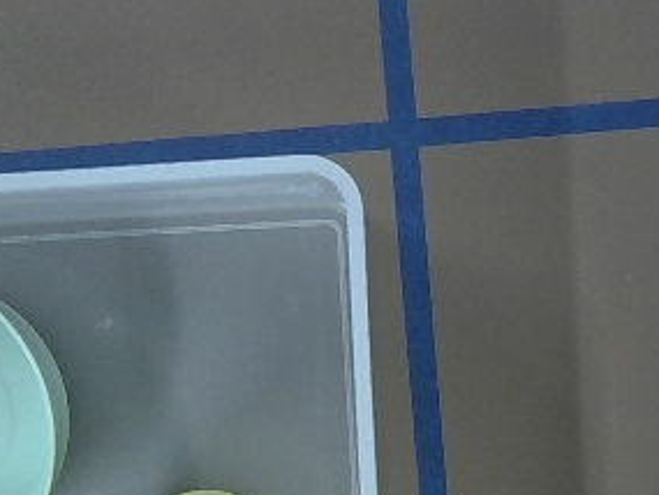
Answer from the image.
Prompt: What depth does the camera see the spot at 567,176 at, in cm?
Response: 36.7 centimeters

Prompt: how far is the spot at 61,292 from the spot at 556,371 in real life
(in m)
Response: 0.175 meters

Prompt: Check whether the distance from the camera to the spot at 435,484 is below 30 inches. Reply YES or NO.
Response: YES

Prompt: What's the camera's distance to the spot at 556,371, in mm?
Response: 368 millimeters

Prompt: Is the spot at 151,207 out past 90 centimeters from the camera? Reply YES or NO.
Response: NO

